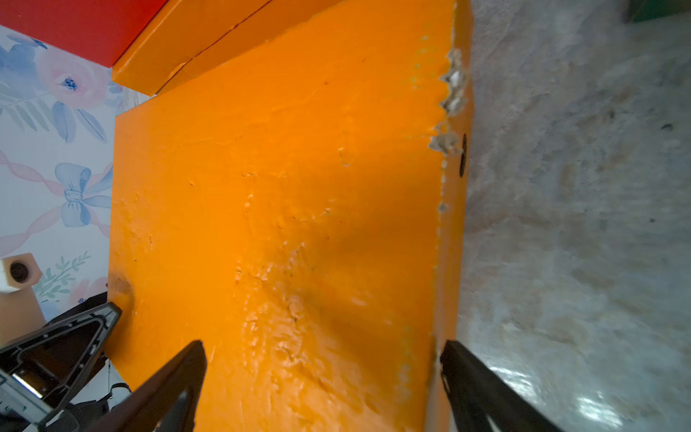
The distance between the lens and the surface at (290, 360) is 12.2 cm.
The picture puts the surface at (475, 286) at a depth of 17.3 cm.
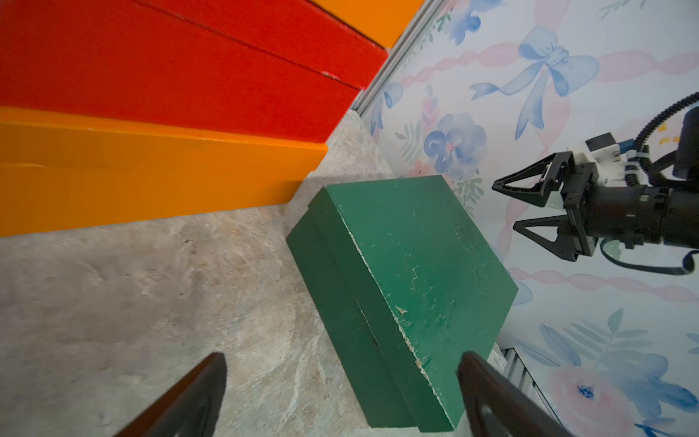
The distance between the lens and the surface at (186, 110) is 18.8 cm.
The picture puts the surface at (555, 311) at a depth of 50.6 cm.
